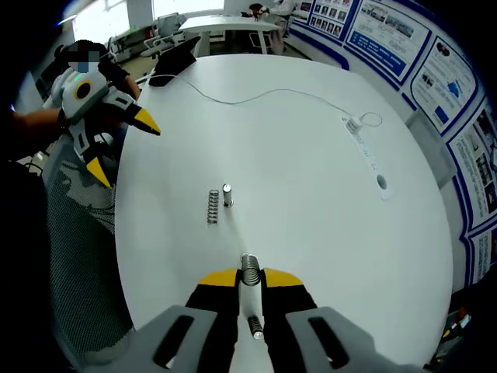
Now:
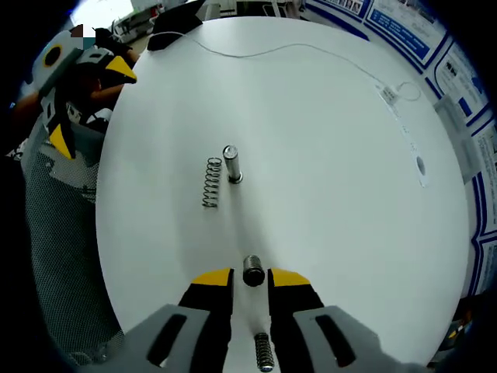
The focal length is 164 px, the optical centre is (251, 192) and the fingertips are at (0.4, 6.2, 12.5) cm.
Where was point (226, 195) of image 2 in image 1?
[222, 214]
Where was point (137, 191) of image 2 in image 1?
[153, 212]
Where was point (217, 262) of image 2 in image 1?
[218, 264]
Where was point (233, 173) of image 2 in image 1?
[227, 200]
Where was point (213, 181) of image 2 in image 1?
[213, 205]
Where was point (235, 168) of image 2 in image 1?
[229, 197]
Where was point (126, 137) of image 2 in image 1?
[139, 168]
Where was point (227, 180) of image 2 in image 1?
[222, 205]
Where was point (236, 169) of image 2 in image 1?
[229, 198]
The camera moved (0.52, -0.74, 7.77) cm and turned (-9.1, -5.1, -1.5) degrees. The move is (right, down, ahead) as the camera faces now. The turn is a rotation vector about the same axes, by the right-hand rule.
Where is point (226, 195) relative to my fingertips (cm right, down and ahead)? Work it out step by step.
Same point in image 1: (222, 214)
Lens distortion: small
With the camera's turn undone = (222, 214) rotated by (9.1, 5.1, 1.5) degrees = (237, 187)
Shift in x = 237 - 226 = 11 px
Pixels from centre = 237 - 251 = -14 px
Depth = (focal length · move right - pixels from centre · move ahead) / shift = (164 · 0.52 - (-14) · 7.77) / 11 = (85.28 - (-108.78)) / 11 = 194.06 / 11 = 17.6 cm
Right of the camera = (x - centre x) · depth / focal length = (226 - 251) · 17.6 / 164 = -2.7 cm
Down from the camera = (y - centre y) · depth / focal length = (195 - 192) · 17.6 / 164 = 0.3 cm
Offset = (right, down, depth) - fingertips = (-2.7, 0.3, 17.6) - (0.4, 6.2, 12.5) = (-3.1, -5.9, 5.1) cm
Is that point where the fingertips would close? no
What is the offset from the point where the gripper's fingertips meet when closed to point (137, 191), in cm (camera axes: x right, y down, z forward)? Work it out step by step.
Same point in image 1: (153, 212)
Lens distortion: too large to triangulate
Estimated depth ≈ 17.1 cm
Right of the camera ≈ -14.3 cm
Down from the camera ≈ -0.1 cm
Offset = (right, down, depth) - fingertips = (-14.3, -0.1, 17.1) - (0.4, 6.2, 12.5) = (-14.7, -6.3, 4.6) cm
Is that point where the fingertips would close? no
